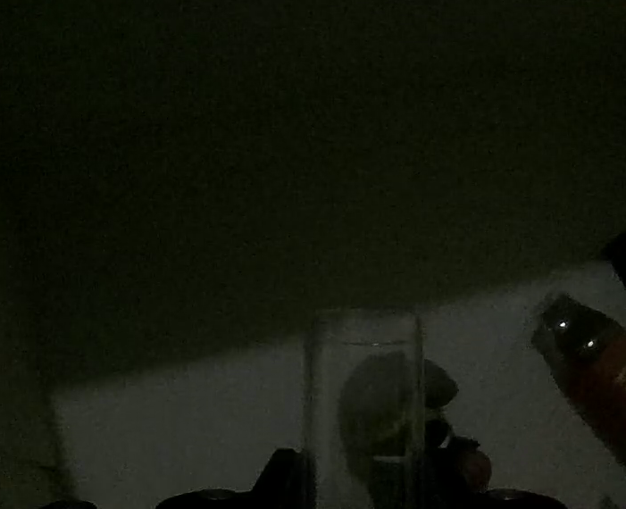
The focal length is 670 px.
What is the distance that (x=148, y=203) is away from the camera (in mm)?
237

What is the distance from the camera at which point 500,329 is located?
231 millimetres

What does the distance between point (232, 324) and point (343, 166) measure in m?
0.071

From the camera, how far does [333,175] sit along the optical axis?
245 mm

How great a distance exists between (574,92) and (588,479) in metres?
0.160

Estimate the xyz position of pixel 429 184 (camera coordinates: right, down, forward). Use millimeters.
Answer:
(43, -26, 247)

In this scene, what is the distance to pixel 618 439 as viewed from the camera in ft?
0.687

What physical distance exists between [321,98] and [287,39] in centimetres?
3.9

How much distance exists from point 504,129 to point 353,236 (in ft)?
0.256

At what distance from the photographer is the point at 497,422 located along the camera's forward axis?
219 mm

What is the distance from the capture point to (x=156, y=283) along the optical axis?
0.228 meters

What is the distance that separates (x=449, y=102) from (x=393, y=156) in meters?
0.035

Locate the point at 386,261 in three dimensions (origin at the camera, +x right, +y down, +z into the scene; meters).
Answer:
(0.026, 0.002, 0.236)

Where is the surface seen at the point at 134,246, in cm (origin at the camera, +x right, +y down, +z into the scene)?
(-6.3, -0.3, 23.2)

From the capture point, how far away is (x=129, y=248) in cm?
23.1

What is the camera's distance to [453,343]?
0.228 metres

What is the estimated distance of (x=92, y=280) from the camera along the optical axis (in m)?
0.227

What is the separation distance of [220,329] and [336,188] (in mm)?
66
